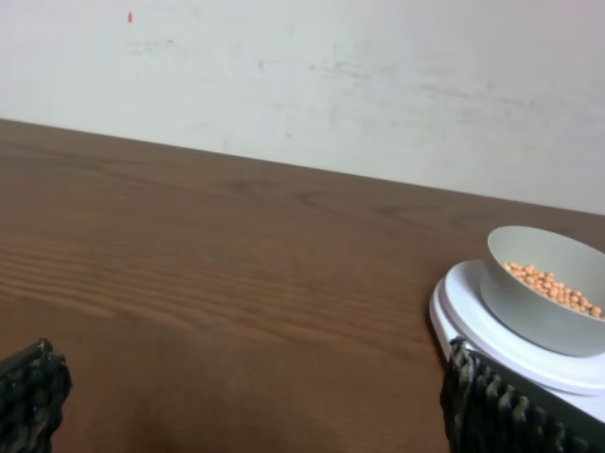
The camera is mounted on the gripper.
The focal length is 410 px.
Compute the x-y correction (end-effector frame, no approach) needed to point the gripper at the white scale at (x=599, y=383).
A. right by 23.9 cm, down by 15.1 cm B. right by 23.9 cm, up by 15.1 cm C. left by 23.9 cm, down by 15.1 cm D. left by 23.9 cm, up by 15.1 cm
A. right by 23.9 cm, down by 15.1 cm
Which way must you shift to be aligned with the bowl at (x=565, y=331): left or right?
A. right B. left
A. right
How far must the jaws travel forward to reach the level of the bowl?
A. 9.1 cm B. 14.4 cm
B. 14.4 cm
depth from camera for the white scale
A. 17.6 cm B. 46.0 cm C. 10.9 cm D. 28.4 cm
D. 28.4 cm
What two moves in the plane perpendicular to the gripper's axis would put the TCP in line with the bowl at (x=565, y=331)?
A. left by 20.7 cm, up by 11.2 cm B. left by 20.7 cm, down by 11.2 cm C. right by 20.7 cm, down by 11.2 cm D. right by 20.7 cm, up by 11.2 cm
C. right by 20.7 cm, down by 11.2 cm
